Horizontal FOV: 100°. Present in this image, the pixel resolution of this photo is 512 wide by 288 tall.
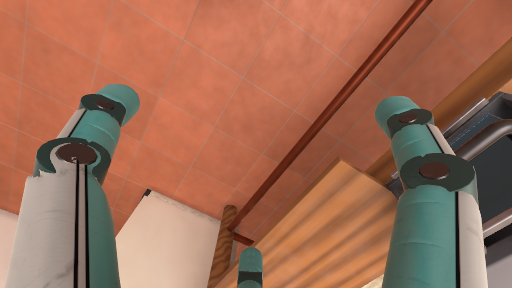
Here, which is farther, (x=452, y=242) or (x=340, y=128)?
(x=340, y=128)

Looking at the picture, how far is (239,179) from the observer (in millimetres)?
1297

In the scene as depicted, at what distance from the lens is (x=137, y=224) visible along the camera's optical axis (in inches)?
45.34

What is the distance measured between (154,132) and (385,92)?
1.173 meters

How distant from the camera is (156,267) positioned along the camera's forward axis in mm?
1047

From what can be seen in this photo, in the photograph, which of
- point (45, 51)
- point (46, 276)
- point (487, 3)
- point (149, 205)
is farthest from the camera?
point (149, 205)

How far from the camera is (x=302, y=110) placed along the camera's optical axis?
107.7 centimetres

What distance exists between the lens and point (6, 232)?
1.414m

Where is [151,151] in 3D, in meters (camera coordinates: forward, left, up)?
(1.222, 0.587, -0.042)

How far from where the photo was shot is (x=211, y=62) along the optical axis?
3.219ft

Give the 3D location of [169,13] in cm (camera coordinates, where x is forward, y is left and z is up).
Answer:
(89.4, 35.5, 53.6)

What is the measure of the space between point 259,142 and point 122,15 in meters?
0.822

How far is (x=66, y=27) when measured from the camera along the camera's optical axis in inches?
36.67

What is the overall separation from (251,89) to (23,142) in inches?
52.00

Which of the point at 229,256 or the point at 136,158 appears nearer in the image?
the point at 229,256

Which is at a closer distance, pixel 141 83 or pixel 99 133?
pixel 99 133

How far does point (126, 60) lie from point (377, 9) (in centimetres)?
109.0

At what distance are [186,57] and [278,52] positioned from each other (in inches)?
16.17

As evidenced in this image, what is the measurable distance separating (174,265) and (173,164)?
525 millimetres

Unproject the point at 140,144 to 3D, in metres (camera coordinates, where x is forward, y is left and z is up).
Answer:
(1.202, 0.638, -0.003)

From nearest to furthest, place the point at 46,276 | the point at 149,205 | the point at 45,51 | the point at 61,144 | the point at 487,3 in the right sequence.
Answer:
the point at 46,276, the point at 61,144, the point at 487,3, the point at 45,51, the point at 149,205

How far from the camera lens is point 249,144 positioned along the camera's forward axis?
1.179m

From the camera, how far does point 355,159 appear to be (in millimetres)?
1204
